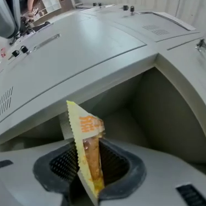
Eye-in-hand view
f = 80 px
i need the depth for the surface at (163,143) 0.287 meters
what is distance of the surface at (27,99) to the camera 0.117 meters
What distance separates the surface at (84,71) from the surface at (163,143)? 0.383 meters
How far is the surface at (134,57) from me, looking through this camera? 0.125 meters
